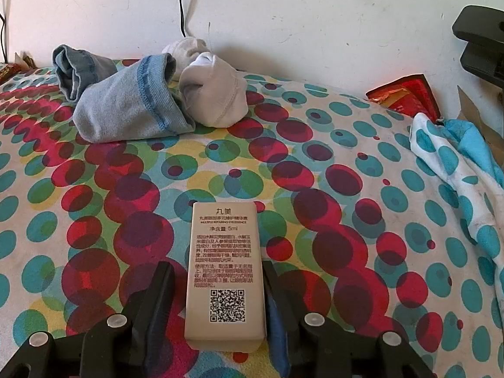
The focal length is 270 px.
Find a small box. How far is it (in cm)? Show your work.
Pixel: (225, 300)
Opposite edges: (188, 277), (262, 277)
Apparent size = 262 - 188 = 74 px
Physical size ≈ 2.8 cm
Depth = focal length × physical size / apparent size = 270 × 2.8 / 74 = 10.2 cm
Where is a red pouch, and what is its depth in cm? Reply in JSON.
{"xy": [408, 96], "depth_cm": 20.7}
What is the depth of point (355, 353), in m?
0.063
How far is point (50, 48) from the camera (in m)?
0.310
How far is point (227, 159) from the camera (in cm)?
18.1
